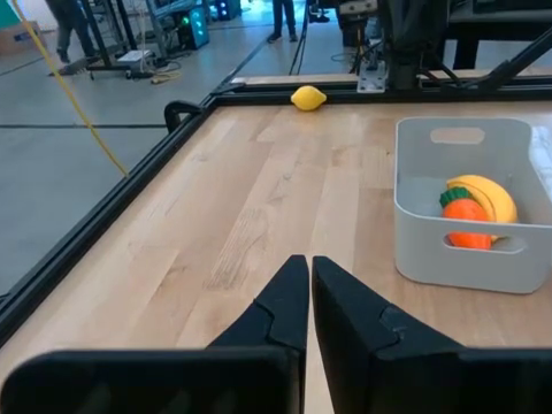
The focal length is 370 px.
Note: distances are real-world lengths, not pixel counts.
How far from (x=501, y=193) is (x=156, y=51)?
5.632 m

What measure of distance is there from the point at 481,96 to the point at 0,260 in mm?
2273

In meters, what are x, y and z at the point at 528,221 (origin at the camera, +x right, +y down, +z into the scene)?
(0.251, 0.014, 0.366)

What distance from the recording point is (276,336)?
0.202 ft

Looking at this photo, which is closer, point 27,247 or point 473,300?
point 473,300

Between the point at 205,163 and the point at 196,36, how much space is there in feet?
18.116

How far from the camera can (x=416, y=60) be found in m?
0.658

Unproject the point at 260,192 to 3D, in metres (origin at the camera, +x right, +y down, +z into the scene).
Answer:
(-0.021, -0.019, 0.500)

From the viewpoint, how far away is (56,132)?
3368 millimetres

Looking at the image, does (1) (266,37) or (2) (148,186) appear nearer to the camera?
(2) (148,186)

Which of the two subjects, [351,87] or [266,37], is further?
[266,37]

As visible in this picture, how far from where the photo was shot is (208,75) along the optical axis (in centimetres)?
424.7

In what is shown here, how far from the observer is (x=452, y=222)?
0.292 m

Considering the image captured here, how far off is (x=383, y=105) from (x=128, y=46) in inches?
214.48

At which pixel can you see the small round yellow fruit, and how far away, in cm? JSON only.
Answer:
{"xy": [308, 99], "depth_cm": 69.4}

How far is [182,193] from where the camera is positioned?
51.9 centimetres

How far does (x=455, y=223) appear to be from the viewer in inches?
11.48

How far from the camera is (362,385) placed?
0.065 m
